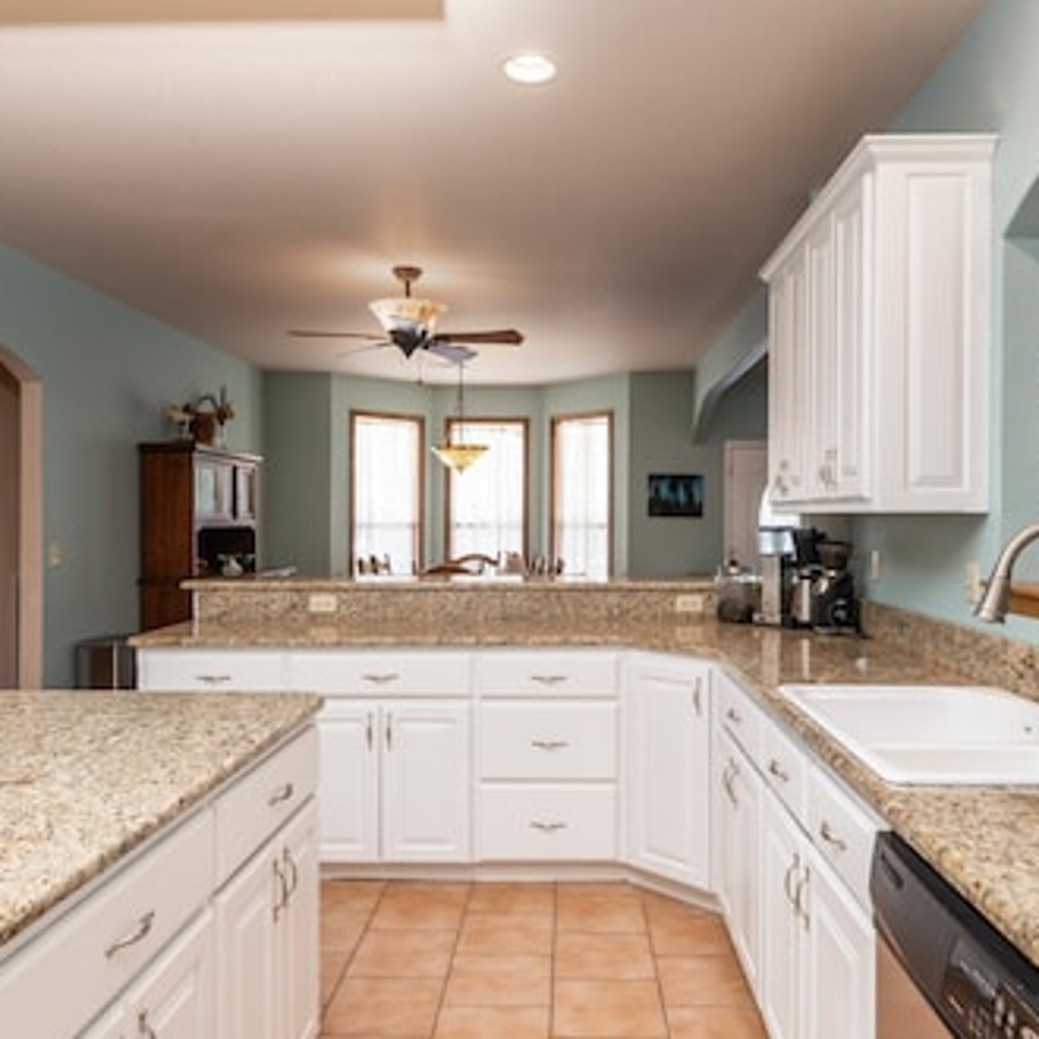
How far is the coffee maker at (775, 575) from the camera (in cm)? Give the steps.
Endpoints: (777, 525), (774, 625)
Real size ≈ 37.3 cm
Size in pixels = √((777 - 774)² + (625 - 525)²) = 100 px
Focal length ≈ 990 px
Distance from the camera = focal length · real size / size in pixels = 990 · 37.3 / 100 = 369.3 cm
